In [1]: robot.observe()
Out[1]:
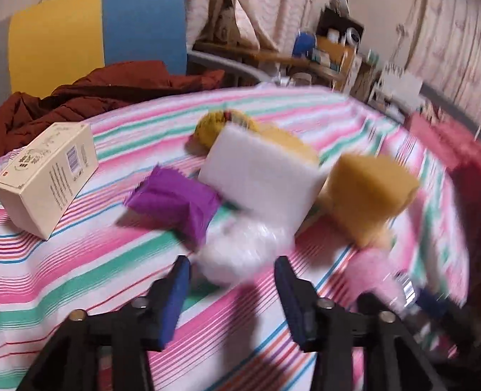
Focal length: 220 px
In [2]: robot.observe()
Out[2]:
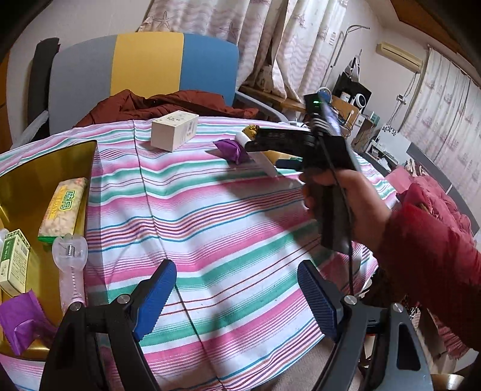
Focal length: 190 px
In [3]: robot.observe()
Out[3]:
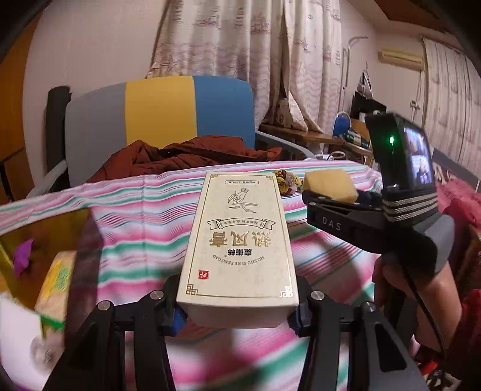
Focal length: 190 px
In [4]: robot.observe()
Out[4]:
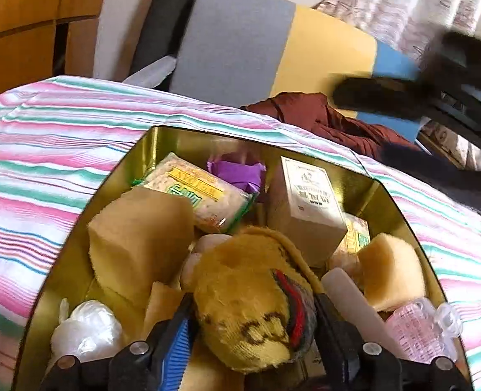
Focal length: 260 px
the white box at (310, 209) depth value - 20 cm.
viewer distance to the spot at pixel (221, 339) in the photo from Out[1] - 10 cm.
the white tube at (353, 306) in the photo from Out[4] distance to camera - 13 cm.
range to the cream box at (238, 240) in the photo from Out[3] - 9 cm.
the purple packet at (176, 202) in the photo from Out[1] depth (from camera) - 14 cm.
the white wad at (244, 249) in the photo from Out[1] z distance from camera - 12 cm.
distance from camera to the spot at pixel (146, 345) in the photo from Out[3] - 5 cm.
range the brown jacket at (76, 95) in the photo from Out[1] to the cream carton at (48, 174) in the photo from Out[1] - 34 cm.
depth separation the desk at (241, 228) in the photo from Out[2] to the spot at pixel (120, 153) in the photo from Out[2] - 4 cm.
